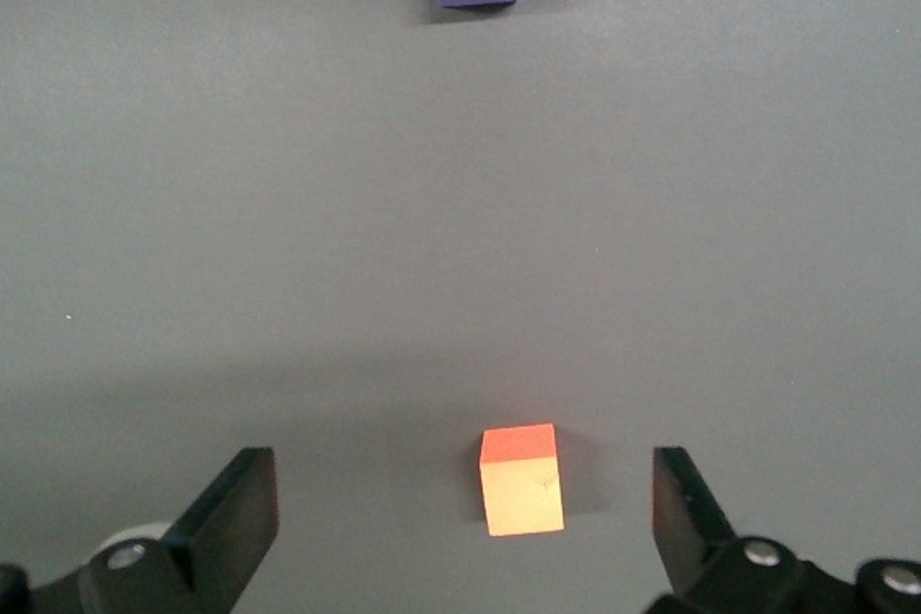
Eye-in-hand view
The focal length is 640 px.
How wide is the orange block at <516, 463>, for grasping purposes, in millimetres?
61 mm.
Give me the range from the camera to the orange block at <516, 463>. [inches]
19.9 in.
